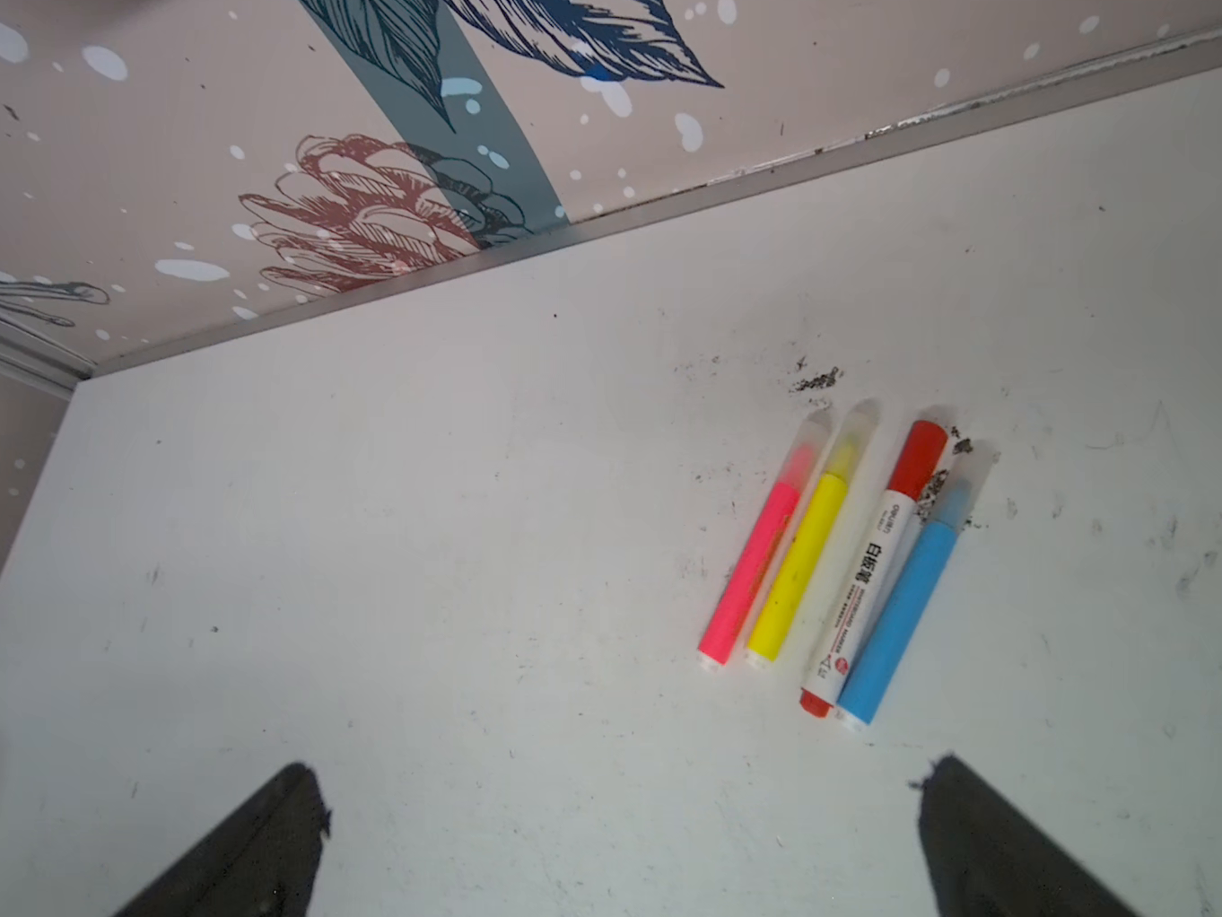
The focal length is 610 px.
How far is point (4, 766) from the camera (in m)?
0.485
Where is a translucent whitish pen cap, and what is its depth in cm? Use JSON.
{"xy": [861, 421], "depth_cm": 32.8}
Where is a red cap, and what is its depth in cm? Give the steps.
Pixel: (921, 450)
Edge pixels: (903, 494), (934, 423)
Size in the image = sqrt((934 - 903)^2 + (494 - 423)^2) = 77 px
True size ≈ 3.7 cm
Distance from the camera = focal length * true size / size in the image = 610 * 3.7 / 77 = 29.3 cm
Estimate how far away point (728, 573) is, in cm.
32.8
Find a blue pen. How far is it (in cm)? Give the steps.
Pixel: (879, 657)
Edge pixels: (848, 725), (980, 443)
Size in the image = sqrt((980 - 848)^2 + (725 - 443)^2) = 311 px
True size ≈ 14.6 cm
Distance from the camera = focal length * true size / size in the image = 610 * 14.6 / 311 = 28.6 cm
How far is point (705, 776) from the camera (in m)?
0.297
